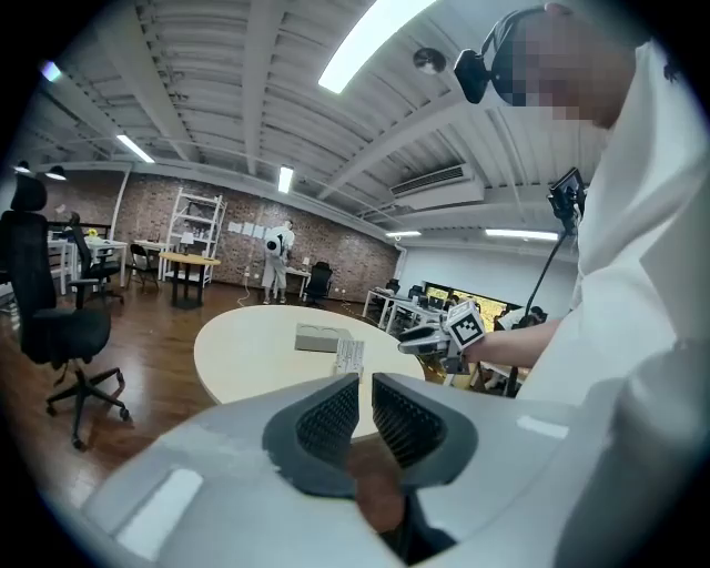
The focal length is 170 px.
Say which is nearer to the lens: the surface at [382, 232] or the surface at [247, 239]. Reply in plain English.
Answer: I'd say the surface at [247, 239].
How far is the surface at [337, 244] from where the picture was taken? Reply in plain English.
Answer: Maybe 14.9 ft.
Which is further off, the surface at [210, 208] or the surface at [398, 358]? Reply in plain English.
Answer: The surface at [210, 208] is further.
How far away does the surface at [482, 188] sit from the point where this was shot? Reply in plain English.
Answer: About 6.3 ft from the camera.
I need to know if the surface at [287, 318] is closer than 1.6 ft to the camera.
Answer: No.
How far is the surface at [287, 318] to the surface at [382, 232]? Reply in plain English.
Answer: It comes to 14.6 ft.
